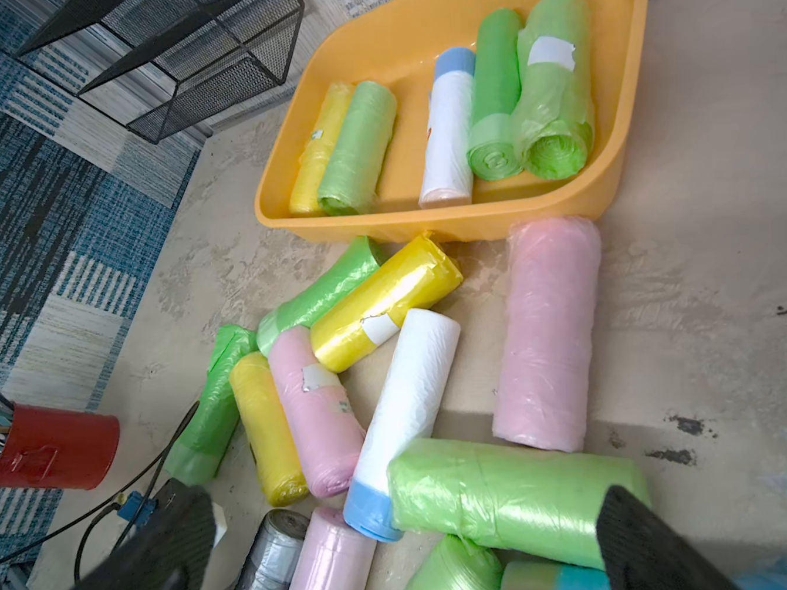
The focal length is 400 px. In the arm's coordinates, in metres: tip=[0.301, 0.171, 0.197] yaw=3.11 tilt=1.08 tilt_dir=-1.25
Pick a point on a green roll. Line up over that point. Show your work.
Green roll: at (507, 498)
Where the gripper would land: (556, 526)
Error right in the image ≈ -0.022 m
Error up in the image ≈ 0.012 m
Image right, in the arm's axes = (cos(yaw), sin(yaw)) = (cos(3.11), sin(3.11)) = (-1.000, 0.032)
Image up, in the arm's axes = (-sin(yaw), cos(yaw)) = (-0.032, -1.000)
Move = error right · image right + error up · image up = -0.022 · (-1.000, 0.032) + 0.012 · (-0.032, -1.000) = (0.022, -0.013) m
Goal = tip + move = (0.301, 0.171) + (0.022, -0.013) = (0.323, 0.158) m
Distance to move = √(0.022² + (-0.013)²) = 0.026 m
Already lined up (within 0.02 m)? 0.026 ≥ 0.02, so no
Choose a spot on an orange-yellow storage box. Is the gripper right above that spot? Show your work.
Orange-yellow storage box: at (457, 226)
Where the gripper would land: (556, 526)
Error right in the image ≈ -0.034 m
Error up in the image ≈ 0.177 m
Image right, in the arm's axes = (cos(yaw), sin(yaw)) = (cos(3.11), sin(3.11)) = (-1.000, 0.032)
Image up, in the arm's axes = (-sin(yaw), cos(yaw)) = (-0.032, -1.000)
Move = error right · image right + error up · image up = -0.034 · (-1.000, 0.032) + 0.177 · (-0.032, -1.000) = (0.028, -0.178) m
Goal = tip + move = (0.301, 0.171) + (0.028, -0.178) = (0.329, -0.007) m
Distance to move = √(0.028² + (-0.178)²) = 0.180 m
Lined up (within 0.02 m)? 0.180 ≥ 0.02, so no
